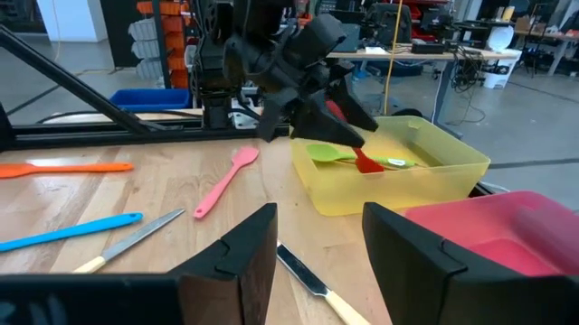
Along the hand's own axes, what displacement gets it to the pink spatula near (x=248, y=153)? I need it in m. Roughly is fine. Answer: 0.09 m to the left, 0.11 m down, 0.39 m forward
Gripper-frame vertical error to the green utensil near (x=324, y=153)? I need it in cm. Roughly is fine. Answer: 10 cm down
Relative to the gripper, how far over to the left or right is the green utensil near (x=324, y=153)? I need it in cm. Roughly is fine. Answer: 4 cm to the right
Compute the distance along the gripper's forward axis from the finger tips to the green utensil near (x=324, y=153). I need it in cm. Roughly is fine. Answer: 37 cm
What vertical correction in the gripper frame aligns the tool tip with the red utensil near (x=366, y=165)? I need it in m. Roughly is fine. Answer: 0.11 m down
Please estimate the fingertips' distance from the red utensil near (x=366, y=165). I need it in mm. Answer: 381 mm
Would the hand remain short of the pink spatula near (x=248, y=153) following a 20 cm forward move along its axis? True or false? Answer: True
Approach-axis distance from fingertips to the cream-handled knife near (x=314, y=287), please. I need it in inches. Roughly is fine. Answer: 5 in
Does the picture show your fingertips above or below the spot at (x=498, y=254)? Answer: Above
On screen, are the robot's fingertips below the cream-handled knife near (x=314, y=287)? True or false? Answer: False
